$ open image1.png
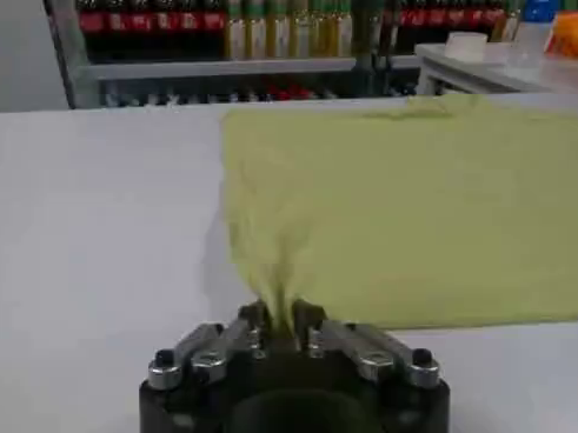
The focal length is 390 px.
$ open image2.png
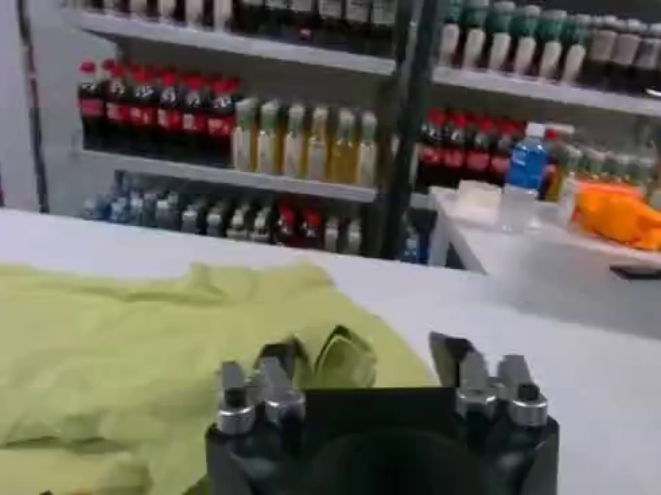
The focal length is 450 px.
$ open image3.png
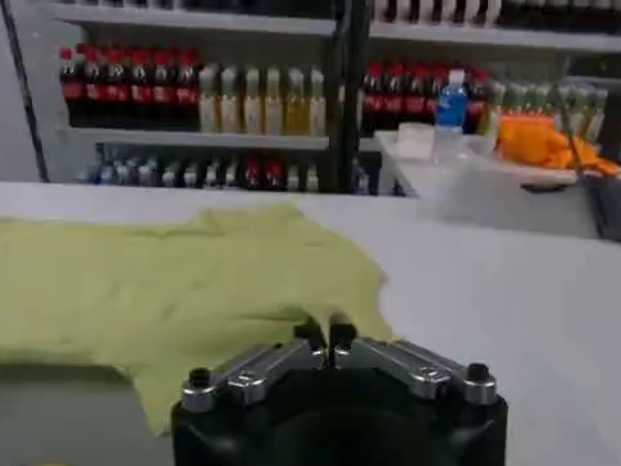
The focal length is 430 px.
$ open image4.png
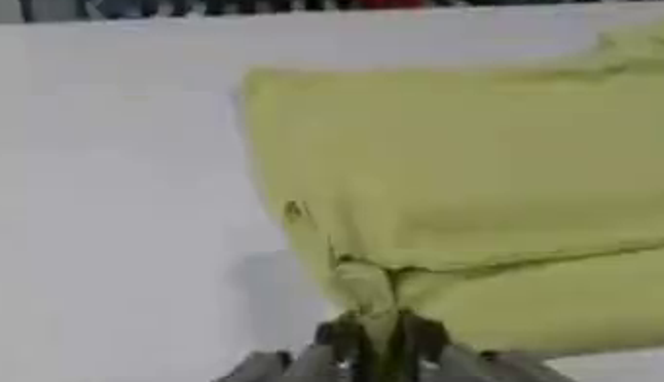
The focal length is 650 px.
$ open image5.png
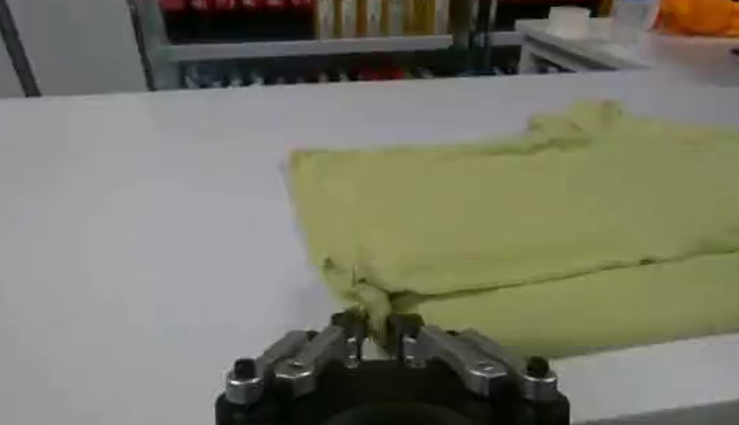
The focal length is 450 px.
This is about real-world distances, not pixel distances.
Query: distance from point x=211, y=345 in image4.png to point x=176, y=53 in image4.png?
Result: 279 mm
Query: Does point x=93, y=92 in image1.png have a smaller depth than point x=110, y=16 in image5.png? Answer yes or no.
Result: Yes
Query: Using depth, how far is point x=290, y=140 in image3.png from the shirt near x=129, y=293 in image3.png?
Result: 1054 mm
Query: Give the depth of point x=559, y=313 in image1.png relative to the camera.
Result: 233 mm
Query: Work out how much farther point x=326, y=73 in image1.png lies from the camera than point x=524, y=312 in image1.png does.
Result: 1152 mm
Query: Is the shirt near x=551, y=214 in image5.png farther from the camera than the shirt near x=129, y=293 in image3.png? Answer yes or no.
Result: No
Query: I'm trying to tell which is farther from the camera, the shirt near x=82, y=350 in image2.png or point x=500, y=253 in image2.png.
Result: Point x=500, y=253 in image2.png
